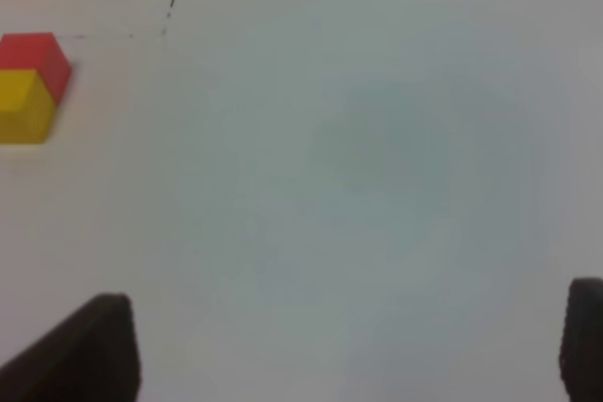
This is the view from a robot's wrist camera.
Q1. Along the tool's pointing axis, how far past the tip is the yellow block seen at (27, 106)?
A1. 13.1 inches.

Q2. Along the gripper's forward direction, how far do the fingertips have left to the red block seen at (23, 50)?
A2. 14.6 inches.

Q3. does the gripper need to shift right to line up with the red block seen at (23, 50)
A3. Nope.

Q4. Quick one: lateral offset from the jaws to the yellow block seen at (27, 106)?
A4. Left 8.6 inches.

